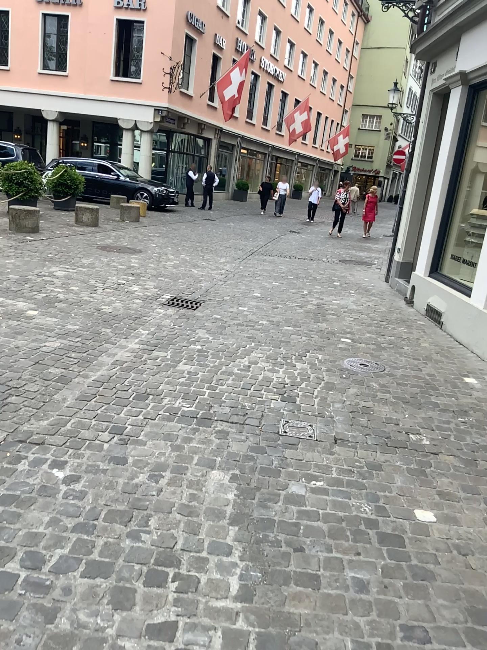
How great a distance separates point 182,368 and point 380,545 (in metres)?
2.10

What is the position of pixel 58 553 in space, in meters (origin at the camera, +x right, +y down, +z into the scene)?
(-0.64, 0.82, 1.88)

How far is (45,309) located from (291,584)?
3747 mm

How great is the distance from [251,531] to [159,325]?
3.01 metres

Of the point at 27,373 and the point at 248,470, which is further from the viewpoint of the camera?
the point at 27,373

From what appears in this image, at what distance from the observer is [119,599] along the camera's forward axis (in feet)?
5.58

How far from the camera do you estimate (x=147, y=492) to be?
2299 millimetres

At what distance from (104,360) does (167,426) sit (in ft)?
3.67

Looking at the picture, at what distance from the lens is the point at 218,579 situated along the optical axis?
1.84 metres

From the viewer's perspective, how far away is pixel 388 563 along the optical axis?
201 cm

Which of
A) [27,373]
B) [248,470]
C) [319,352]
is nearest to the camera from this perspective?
[248,470]

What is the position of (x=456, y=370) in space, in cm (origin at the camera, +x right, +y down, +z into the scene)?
(179, 44, 450)

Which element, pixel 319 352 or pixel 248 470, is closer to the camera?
pixel 248 470

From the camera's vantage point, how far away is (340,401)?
11.7ft

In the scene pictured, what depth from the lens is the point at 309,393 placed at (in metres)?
3.66

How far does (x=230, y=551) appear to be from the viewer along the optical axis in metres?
1.99

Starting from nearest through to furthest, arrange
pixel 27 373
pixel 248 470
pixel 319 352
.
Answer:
pixel 248 470
pixel 27 373
pixel 319 352

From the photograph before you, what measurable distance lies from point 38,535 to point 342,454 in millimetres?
1543

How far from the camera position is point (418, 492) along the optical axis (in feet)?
8.29

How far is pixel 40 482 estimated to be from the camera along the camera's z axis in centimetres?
229

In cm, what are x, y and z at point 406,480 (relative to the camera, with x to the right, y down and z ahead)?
(80, 79, 263)

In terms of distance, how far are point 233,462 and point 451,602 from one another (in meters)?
1.13
